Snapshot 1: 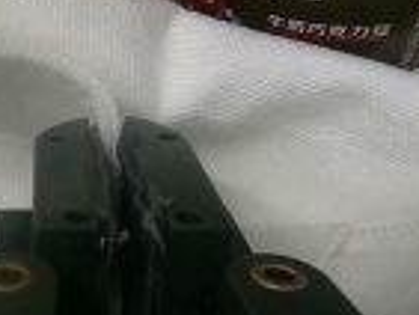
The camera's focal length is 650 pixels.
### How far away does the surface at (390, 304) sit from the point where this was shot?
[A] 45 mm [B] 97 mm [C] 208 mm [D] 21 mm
[B] 97 mm

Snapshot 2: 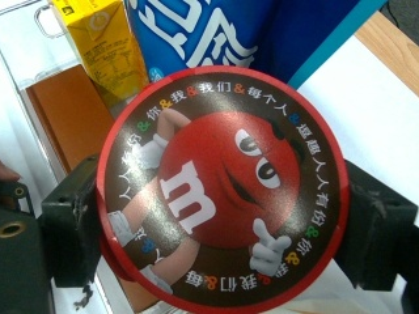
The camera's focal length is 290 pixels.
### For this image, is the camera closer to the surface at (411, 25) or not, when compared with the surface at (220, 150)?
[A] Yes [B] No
[B] No

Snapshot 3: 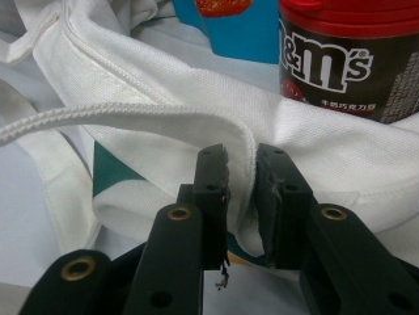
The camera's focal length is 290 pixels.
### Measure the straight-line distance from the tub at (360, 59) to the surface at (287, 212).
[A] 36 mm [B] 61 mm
[B] 61 mm

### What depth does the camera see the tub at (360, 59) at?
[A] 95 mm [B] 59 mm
[A] 95 mm

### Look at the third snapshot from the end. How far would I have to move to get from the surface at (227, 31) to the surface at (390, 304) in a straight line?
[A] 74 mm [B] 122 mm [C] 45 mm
[C] 45 mm

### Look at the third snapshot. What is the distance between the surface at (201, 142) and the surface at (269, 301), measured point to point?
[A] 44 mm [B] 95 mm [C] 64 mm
[C] 64 mm

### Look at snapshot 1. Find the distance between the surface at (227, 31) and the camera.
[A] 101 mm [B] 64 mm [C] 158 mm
[A] 101 mm

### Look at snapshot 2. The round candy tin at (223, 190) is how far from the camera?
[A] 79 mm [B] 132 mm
[A] 79 mm

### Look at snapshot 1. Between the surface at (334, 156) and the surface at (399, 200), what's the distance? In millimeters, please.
11 mm

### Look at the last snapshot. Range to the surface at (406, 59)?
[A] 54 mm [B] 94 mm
[B] 94 mm

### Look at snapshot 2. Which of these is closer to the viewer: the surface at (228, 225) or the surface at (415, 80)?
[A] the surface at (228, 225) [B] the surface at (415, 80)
[A] the surface at (228, 225)

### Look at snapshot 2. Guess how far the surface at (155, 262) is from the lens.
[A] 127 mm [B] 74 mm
[B] 74 mm

